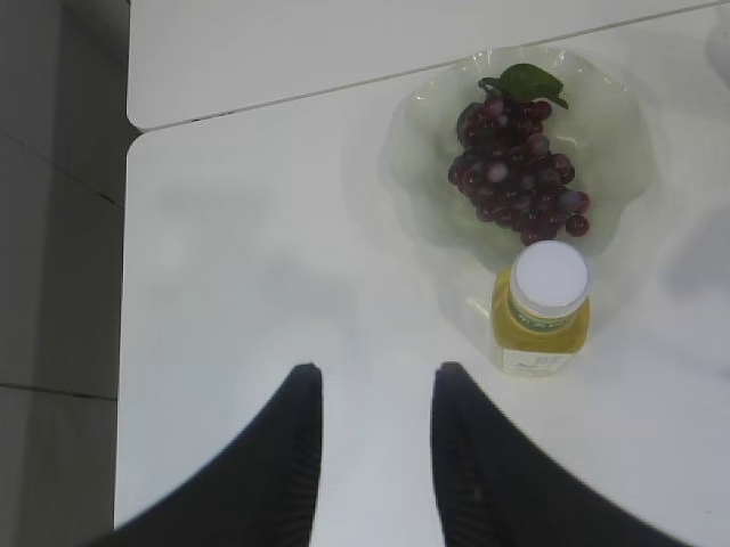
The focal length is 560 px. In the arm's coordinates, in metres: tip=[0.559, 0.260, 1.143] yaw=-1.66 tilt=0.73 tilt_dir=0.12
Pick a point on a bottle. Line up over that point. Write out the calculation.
Bottle: pixel (541, 307)
Going straight down, the gripper lands at: (454, 445)
Gap right in the picture ≈ 0.057 m
Gap up in the picture ≈ 0.065 m
Picture right, in the arm's axes = (cos(yaw), sin(yaw)) = (cos(-1.66), sin(-1.66)) = (-0.089, -0.996)
Picture up, in the arm's axes = (-sin(yaw), cos(yaw)) = (0.996, -0.089)
Move = gap right · picture right + gap up · picture up = 0.057 · (-0.089, -0.996) + 0.065 · (0.996, -0.089) = (0.060, -0.063) m
New position = tip + move = (0.559, 0.260) + (0.060, -0.063) = (0.619, 0.197) m
Distance to move = √(0.060² + (-0.063)²) = 0.087 m
Lined up already (within 0.02 m)? 0.087 ≥ 0.02, so no
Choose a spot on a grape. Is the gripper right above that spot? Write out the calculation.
Grape: pixel (576, 227)
Going straight down, the gripper lands at: (454, 445)
Gap right in the picture ≈ 0.110 m
Gap up in the picture ≈ 0.171 m
Picture right, in the arm's axes = (cos(yaw), sin(yaw)) = (cos(-1.66), sin(-1.66)) = (-0.089, -0.996)
Picture up, in the arm's axes = (-sin(yaw), cos(yaw)) = (0.996, -0.089)
Move = gap right · picture right + gap up · picture up = 0.110 · (-0.089, -0.996) + 0.171 · (0.996, -0.089) = (0.161, -0.125) m
New position = tip + move = (0.559, 0.260) + (0.161, -0.125) = (0.720, 0.135) m
Distance to move = √(0.161² + (-0.125)²) = 0.204 m
Lined up (within 0.02 m)? 0.204 ≥ 0.02, so no
